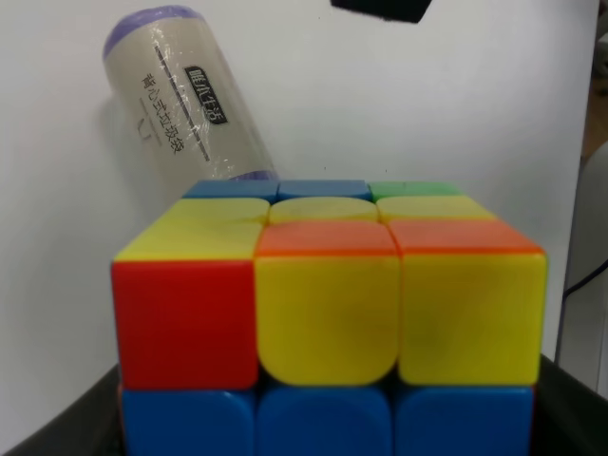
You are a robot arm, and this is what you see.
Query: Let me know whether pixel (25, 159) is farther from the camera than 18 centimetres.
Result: Yes
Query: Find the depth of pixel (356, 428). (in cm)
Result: 8
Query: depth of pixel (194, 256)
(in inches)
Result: 3
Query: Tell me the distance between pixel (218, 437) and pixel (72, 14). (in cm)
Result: 35
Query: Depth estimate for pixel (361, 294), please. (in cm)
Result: 7
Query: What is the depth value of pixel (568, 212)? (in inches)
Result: 14
